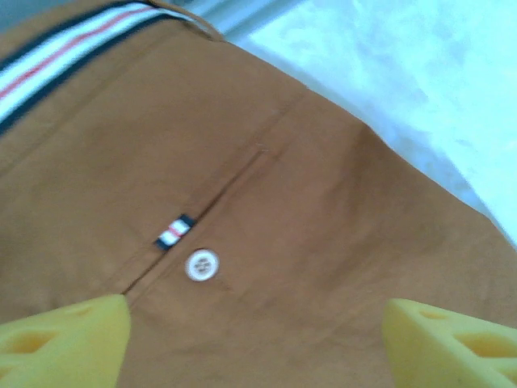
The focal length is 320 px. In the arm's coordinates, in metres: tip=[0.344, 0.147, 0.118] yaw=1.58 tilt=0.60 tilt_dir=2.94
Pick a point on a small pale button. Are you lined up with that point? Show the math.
Small pale button: at (202, 264)
Going straight down, the gripper lands at: (236, 283)
Offset right in the image ~ -0.017 m
Offset up in the image ~ 0.009 m
Image right, in the arm's axes = (cos(yaw), sin(yaw)) = (cos(1.58), sin(1.58)) = (-0.009, 1.000)
Image up, in the arm's axes = (-sin(yaw), cos(yaw)) = (-1.000, -0.009)
Move = offset right * image right + offset up * image up = -0.017 * (-0.009, 1.000) + 0.009 * (-1.000, -0.009) = (-0.009, -0.017) m
Goal = tip + move = (0.344, 0.147) + (-0.009, -0.017) = (0.335, 0.130) m
Distance to move = sqrt((-0.009)**2 + (-0.017)**2) = 0.019 m
Lined up (within 0.02 m)? 0.019 < 0.02, so yes
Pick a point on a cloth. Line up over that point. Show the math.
Cloth: at (339, 202)
Going straight down, the gripper lands at: (236, 283)
Offset right in the image ~ 0.056 m
Offset up in the image ~ 0.041 m
Image right, in the arm's axes = (cos(yaw), sin(yaw)) = (cos(1.58), sin(1.58)) = (-0.009, 1.000)
Image up, in the arm's axes = (-sin(yaw), cos(yaw)) = (-1.000, -0.009)
Move = offset right * image right + offset up * image up = 0.056 * (-0.009, 1.000) + 0.041 * (-1.000, -0.009) = (-0.042, 0.056) m
Goal = tip + move = (0.344, 0.147) + (-0.042, 0.056) = (0.302, 0.203) m
Distance to move = sqrt((-0.042)**2 + 0.056**2) = 0.070 m
Lined up to begin with (within 0.02 m)? 0.070 >= 0.02, so no
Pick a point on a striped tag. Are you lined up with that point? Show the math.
Striped tag: at (174, 231)
Going straight down, the gripper lands at: (236, 283)
Offset right in the image ~ -0.030 m
Offset up in the image ~ 0.024 m
Image right, in the arm's axes = (cos(yaw), sin(yaw)) = (cos(1.58), sin(1.58)) = (-0.009, 1.000)
Image up, in the arm's axes = (-sin(yaw), cos(yaw)) = (-1.000, -0.009)
Move = offset right * image right + offset up * image up = -0.030 * (-0.009, 1.000) + 0.024 * (-1.000, -0.009) = (-0.024, -0.030) m
Goal = tip + move = (0.344, 0.147) + (-0.024, -0.030) = (0.320, 0.117) m
Distance to move = sqrt((-0.024)**2 + (-0.030)**2) = 0.038 m
Lined up (within 0.02 m)? 0.038 >= 0.02, so no
